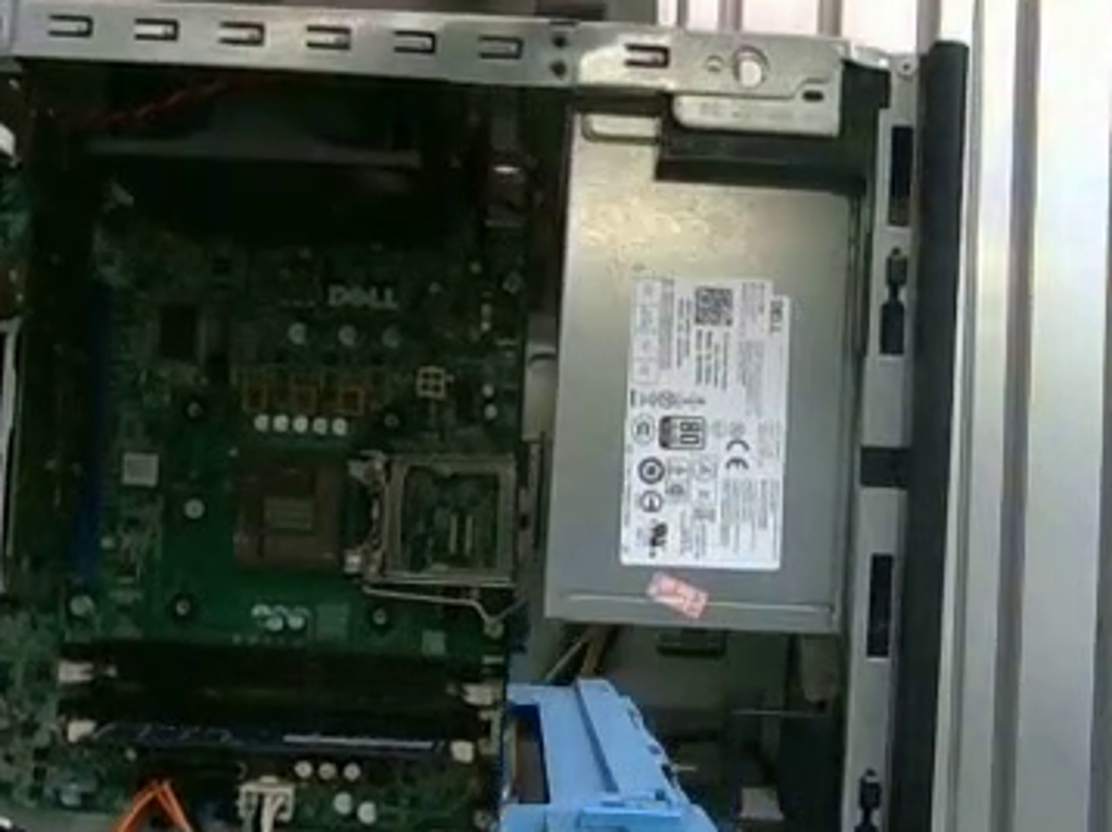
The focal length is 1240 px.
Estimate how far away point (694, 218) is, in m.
0.329
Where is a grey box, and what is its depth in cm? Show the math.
Location: (638, 228)
Endpoints: (559, 364), (854, 381)
Size in pixels = √((854 - 559)² + (381 - 364)²) = 295 px
Physical size ≈ 7.8 cm
Distance from the camera = focal length × physical size / size in pixels = 1240 × 7.8 / 295 = 32.8 cm
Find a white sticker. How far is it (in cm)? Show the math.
Location: (706, 339)
Endpoints: (700, 565), (711, 280)
Size in pixels = √((711 - 700)² + (565 - 280)²) = 285 px
Physical size ≈ 7.6 cm
Distance from the camera = focal length × physical size / size in pixels = 1240 × 7.6 / 285 = 33.1 cm
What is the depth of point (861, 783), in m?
0.317
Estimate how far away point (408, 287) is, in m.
0.468
